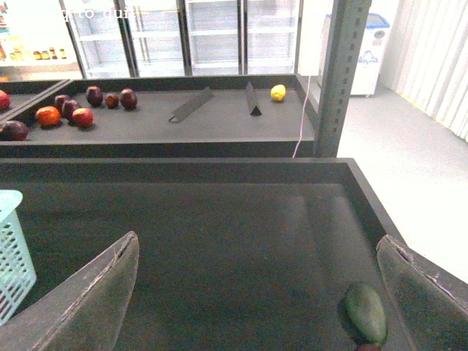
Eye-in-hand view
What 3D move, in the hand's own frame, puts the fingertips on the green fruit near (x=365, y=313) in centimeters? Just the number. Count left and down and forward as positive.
(-19.1, 32.6, 20.2)

